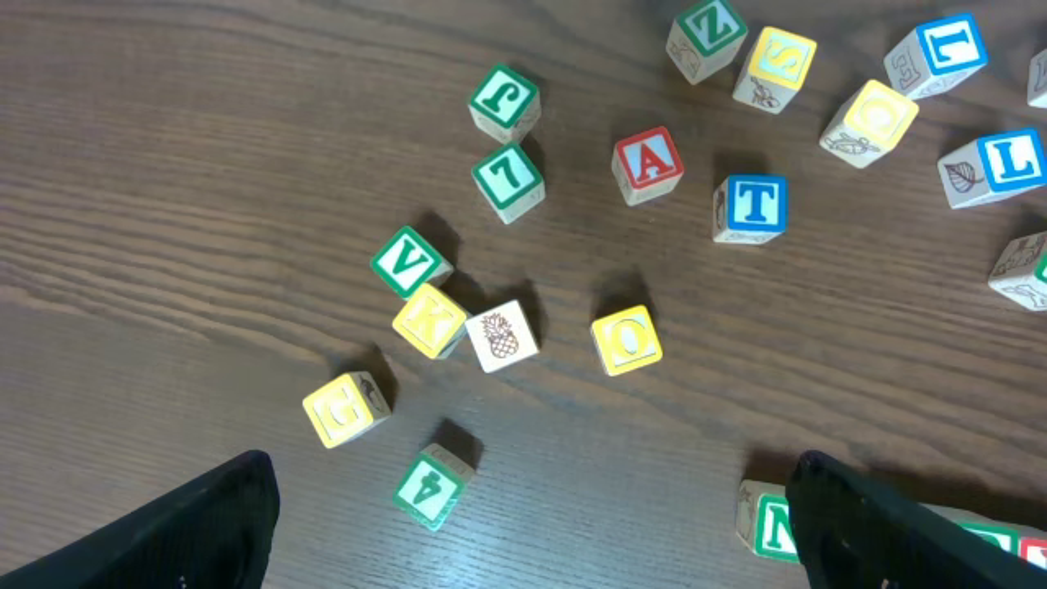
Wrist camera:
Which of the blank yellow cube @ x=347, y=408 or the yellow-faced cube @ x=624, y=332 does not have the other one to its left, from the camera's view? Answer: The blank yellow cube
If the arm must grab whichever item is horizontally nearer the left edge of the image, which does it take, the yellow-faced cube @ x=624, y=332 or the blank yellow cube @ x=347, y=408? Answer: The blank yellow cube
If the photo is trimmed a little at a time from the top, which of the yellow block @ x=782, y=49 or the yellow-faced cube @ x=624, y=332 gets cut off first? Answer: The yellow block
